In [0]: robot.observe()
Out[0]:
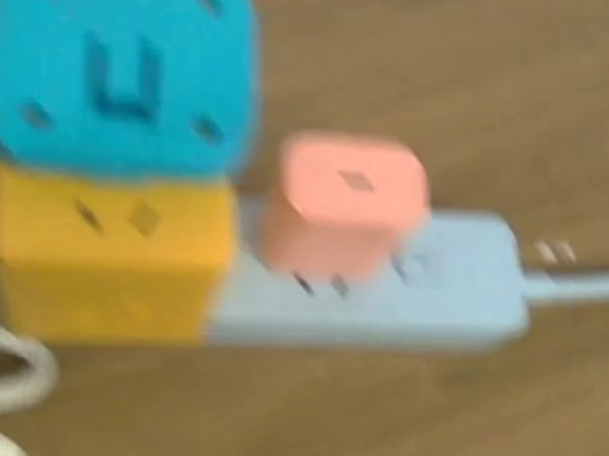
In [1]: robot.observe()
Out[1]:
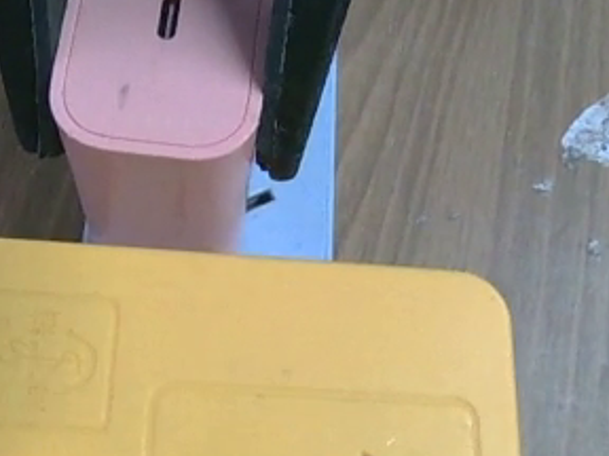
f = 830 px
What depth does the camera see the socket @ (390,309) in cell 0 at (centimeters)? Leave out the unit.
27.8
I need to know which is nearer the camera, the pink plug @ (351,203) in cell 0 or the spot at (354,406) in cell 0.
pink plug @ (351,203) in cell 0
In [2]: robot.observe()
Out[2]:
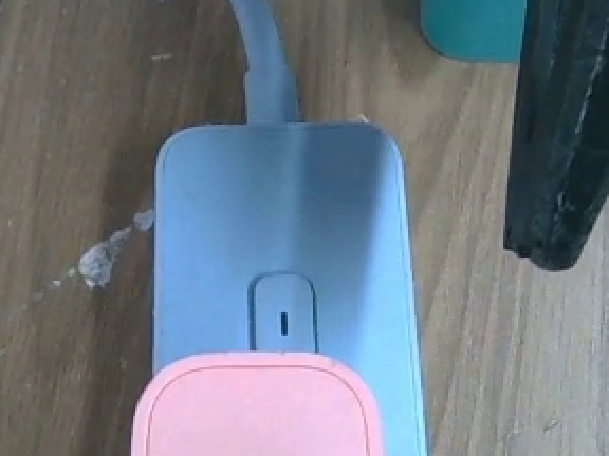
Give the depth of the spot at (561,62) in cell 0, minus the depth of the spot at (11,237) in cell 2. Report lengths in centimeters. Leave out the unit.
21.8
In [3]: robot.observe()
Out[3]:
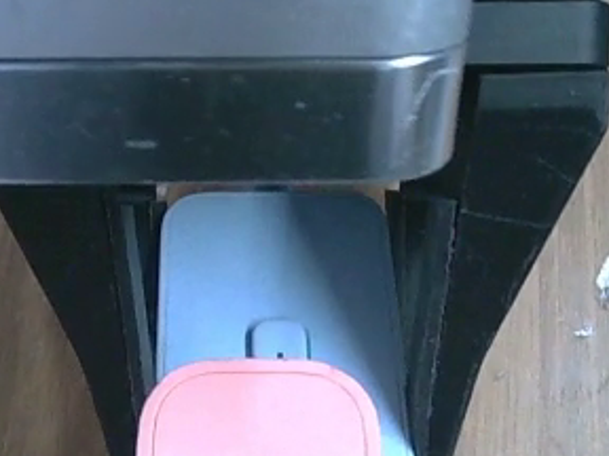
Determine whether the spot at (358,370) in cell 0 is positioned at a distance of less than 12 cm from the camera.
no
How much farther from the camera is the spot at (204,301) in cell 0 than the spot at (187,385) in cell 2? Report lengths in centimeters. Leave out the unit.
13.9
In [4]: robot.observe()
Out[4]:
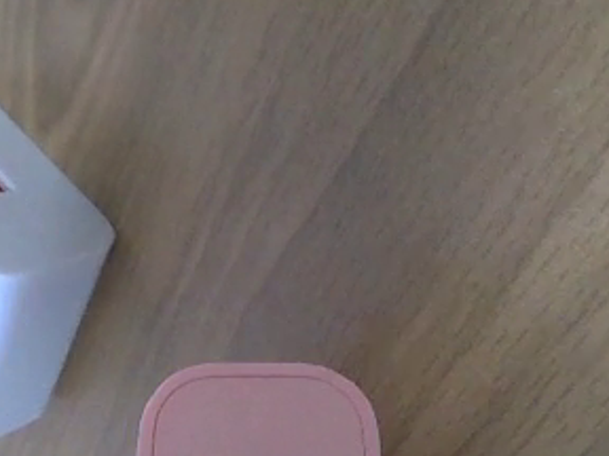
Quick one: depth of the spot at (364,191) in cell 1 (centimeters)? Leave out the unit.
18.6
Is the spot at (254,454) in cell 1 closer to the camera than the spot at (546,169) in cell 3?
yes
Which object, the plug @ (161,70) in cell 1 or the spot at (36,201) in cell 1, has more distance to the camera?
spot at (36,201) in cell 1
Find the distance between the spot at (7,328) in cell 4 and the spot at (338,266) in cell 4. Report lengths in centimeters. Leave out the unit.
5.8
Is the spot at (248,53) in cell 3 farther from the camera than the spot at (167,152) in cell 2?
no
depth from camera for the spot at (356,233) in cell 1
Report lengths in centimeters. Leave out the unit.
18.2
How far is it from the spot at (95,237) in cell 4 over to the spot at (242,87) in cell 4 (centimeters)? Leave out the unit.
4.1
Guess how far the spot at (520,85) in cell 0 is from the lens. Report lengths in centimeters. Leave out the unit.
37.5
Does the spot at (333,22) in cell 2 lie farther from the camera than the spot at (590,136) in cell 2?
yes
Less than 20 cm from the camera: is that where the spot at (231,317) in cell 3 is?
yes
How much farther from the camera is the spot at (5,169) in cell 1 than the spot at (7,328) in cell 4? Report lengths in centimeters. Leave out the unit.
3.8
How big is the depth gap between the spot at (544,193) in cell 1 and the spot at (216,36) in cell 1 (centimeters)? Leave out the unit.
8.2
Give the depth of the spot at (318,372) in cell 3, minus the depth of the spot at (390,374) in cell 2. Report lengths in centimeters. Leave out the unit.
-4.0
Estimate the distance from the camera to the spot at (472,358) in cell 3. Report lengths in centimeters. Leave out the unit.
13.1
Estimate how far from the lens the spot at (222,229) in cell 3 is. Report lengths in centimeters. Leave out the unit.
13.7
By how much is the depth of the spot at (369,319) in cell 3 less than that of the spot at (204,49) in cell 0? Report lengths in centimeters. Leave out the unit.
7.1
